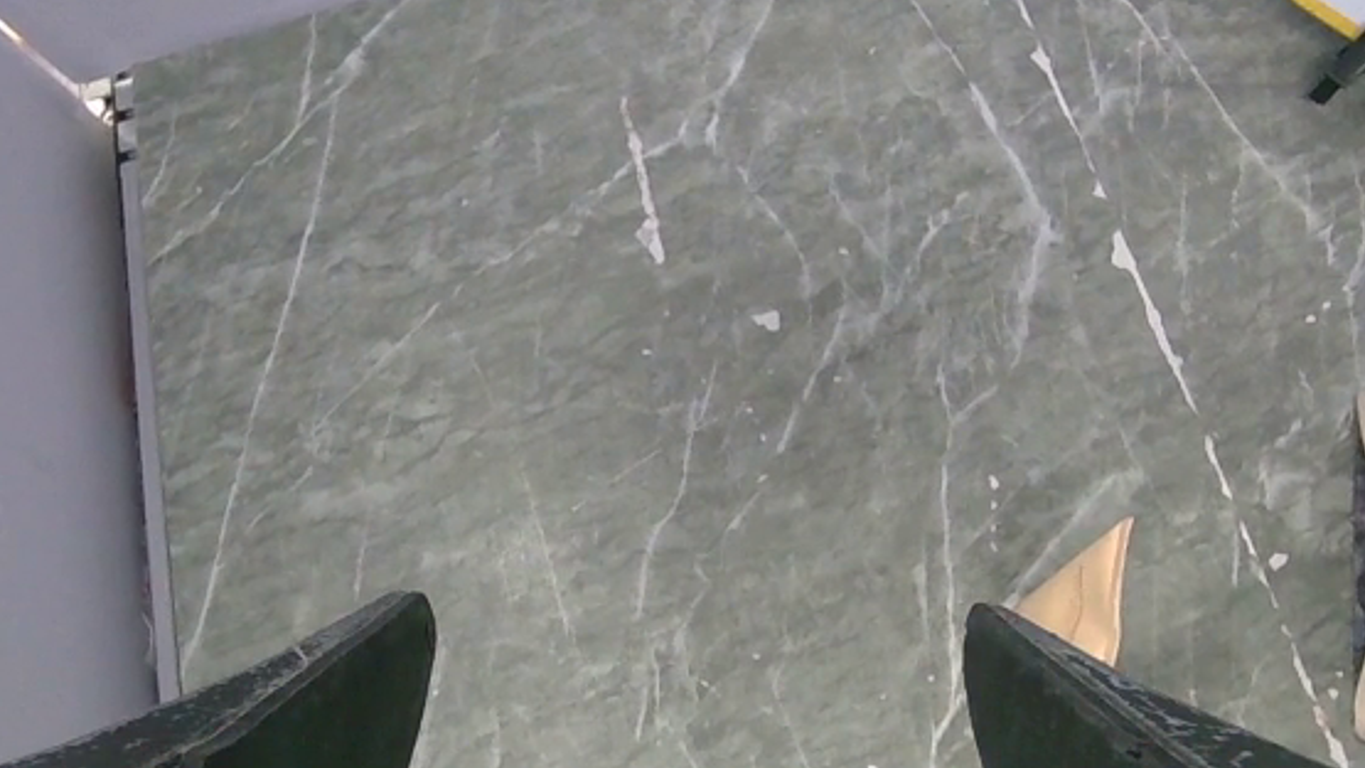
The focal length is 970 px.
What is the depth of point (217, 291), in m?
0.52
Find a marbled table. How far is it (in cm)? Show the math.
Location: (657, 343)
Endpoints: (166, 489), (1349, 489)
Size in the image = 1349 - 166 = 1183 px
Actual size ≈ 57.3 cm
Distance from the camera = focal length · actual size / size in the image = 970 · 57.3 / 1183 = 47.0 cm
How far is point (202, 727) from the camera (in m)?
0.09
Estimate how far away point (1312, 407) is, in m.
0.45
